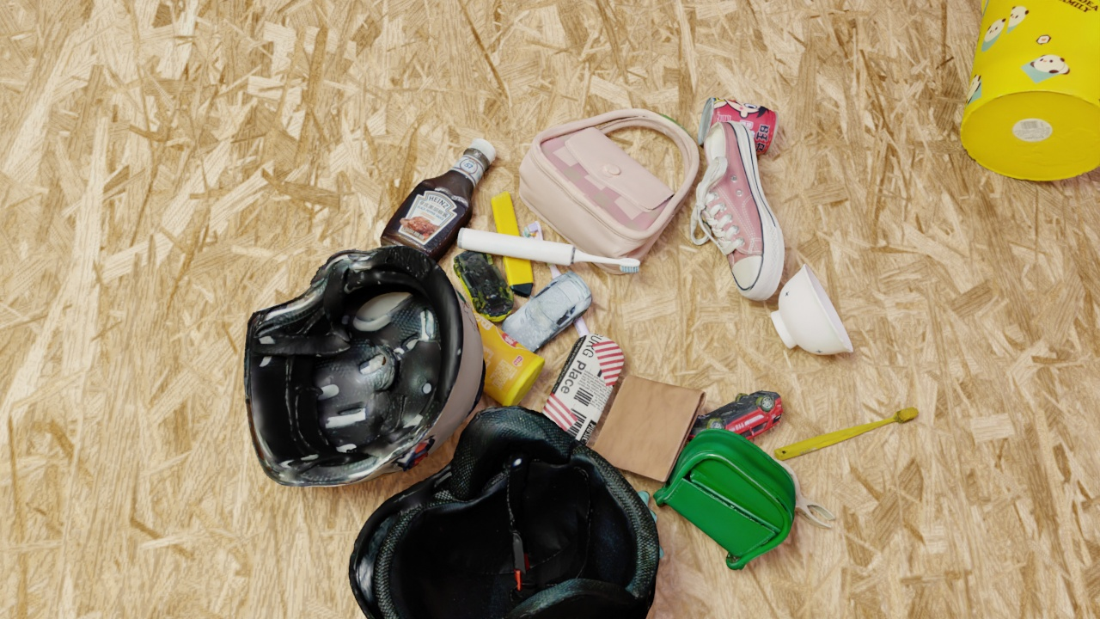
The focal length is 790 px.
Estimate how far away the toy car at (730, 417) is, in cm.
90.2
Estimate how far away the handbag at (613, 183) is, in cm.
101.7
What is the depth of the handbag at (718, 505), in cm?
84.0
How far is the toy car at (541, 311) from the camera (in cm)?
93.1
